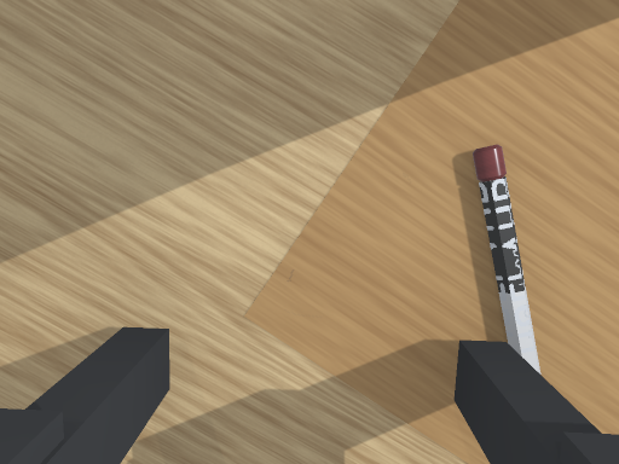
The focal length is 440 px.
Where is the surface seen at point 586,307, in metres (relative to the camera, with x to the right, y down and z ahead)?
(0.088, 0.024, 0.139)

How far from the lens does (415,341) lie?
0.462 feet

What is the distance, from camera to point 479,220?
13.6cm

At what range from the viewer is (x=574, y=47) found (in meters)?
0.130

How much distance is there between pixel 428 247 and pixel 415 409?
54mm

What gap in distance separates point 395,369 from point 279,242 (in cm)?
5.6

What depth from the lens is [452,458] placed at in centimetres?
14.6

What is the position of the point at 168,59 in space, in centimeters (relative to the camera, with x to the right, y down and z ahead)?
(-4.2, -5.2, 13.2)

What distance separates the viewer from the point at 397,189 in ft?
0.444

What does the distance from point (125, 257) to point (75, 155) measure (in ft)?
0.115

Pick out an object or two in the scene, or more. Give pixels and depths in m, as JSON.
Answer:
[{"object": "pencil", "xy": [505, 251], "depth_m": 0.129}]

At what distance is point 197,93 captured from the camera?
0.133 metres

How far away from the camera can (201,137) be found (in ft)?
0.442

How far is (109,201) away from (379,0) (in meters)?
0.102

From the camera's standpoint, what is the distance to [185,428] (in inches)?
5.73
